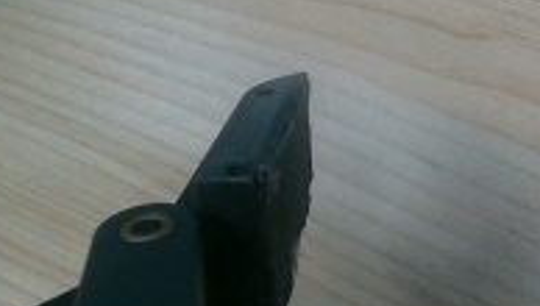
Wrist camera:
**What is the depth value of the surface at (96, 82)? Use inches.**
The camera is 7.1 in from the surface at (96, 82).

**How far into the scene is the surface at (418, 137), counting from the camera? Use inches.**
Somewhere near 6.1 in.

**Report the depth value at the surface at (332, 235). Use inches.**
Maybe 5.8 in.

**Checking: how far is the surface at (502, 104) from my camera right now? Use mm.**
155 mm, roughly.

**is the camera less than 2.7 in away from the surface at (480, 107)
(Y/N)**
N

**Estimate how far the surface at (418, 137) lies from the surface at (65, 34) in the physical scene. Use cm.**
Roughly 11.1 cm.

